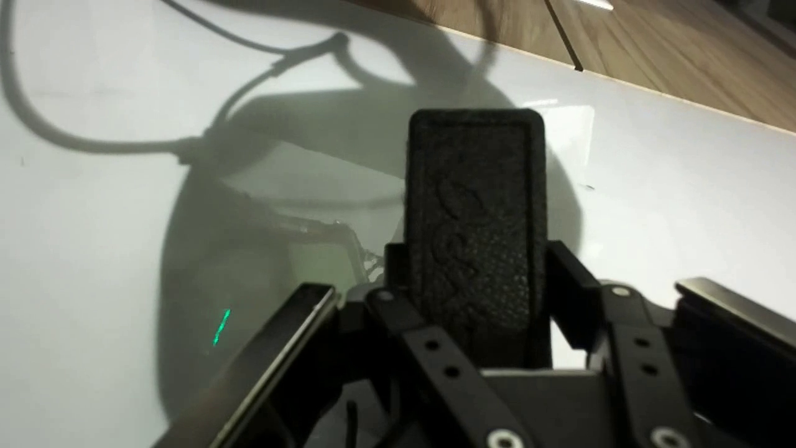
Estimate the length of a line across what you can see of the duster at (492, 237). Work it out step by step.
Physical size ≈ 4.8 cm
Endpoints: (404, 239), (546, 237)
Apparent size = √((546 - 404)² + (239 - 237)²) = 142 px
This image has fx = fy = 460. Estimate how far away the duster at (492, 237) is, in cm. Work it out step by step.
Distance = focal length × physical size / apparent size = 460 × 4.8 / 142 = 15.5 cm
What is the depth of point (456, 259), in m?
0.153
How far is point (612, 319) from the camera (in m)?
0.108
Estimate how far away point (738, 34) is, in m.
1.004
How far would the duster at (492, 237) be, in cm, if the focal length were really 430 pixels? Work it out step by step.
Distance = focal length × physical size / apparent size = 430 × 4.8 / 142 = 14.5 cm
